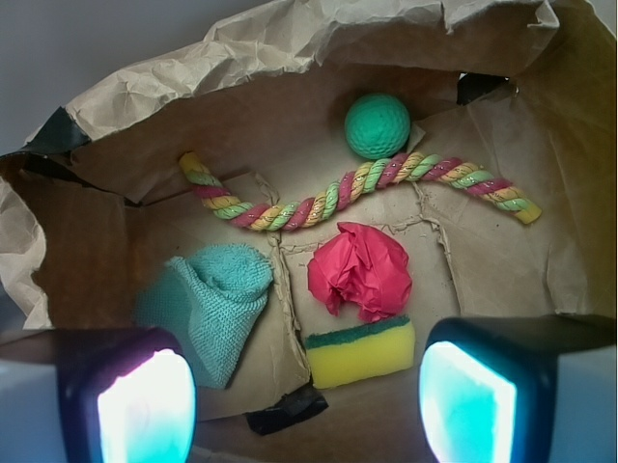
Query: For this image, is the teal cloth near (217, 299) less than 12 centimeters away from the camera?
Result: No
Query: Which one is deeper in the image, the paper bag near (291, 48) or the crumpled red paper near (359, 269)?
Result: I'd go with the crumpled red paper.
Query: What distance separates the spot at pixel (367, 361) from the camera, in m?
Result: Roughly 0.169 meters from the viewpoint.
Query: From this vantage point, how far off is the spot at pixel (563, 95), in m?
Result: Close to 0.139 meters.
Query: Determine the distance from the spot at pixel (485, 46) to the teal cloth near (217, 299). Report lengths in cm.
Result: roughly 18.2 centimeters
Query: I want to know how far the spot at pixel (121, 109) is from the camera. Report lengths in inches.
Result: 4.7 inches.
